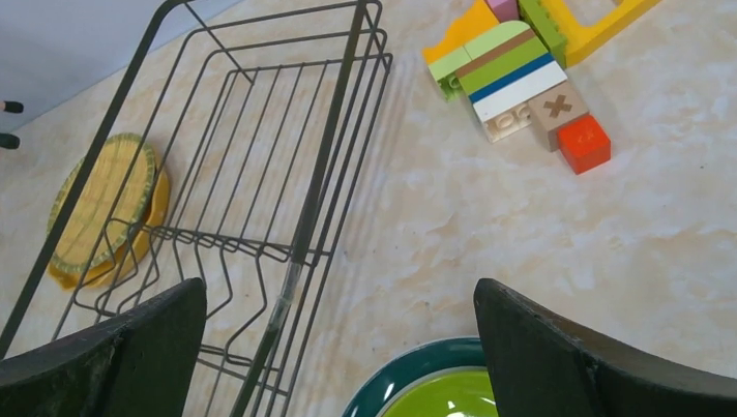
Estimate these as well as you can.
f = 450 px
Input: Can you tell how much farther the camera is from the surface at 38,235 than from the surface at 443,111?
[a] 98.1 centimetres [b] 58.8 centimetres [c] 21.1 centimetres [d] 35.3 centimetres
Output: c
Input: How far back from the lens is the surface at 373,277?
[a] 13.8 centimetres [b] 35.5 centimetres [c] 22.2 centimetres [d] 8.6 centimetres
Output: b
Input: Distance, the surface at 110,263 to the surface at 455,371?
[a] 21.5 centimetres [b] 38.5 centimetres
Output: b
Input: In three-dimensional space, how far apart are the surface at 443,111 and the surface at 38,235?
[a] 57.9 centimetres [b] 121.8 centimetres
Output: a
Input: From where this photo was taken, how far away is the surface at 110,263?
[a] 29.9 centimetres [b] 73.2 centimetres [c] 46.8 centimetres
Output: c
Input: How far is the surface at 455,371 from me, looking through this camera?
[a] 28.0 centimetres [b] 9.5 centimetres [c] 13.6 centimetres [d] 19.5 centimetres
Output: a
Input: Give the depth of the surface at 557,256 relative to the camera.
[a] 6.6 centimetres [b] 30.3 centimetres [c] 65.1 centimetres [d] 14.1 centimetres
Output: b
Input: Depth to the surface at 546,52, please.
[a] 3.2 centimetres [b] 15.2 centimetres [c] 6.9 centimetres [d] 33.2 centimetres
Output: d
